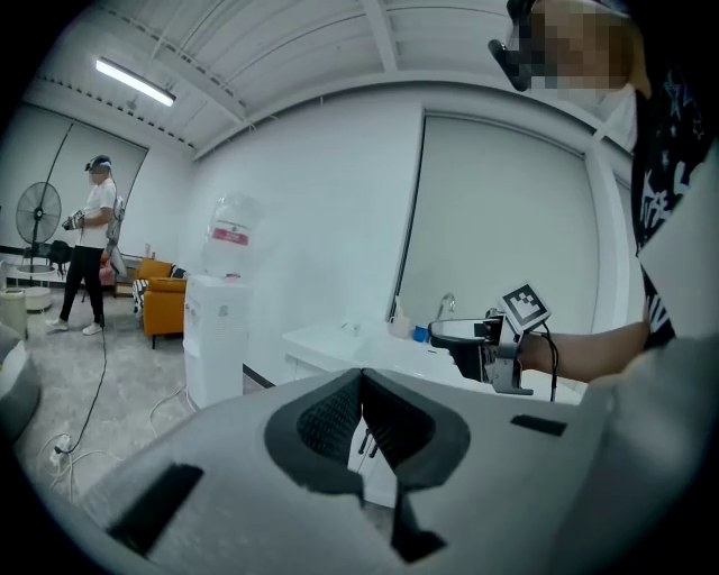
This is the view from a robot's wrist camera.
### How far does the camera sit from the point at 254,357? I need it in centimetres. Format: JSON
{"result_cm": 118.4}

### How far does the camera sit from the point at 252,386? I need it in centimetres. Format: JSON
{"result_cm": 112.2}

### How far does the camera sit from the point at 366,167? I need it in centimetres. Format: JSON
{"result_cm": 102.6}

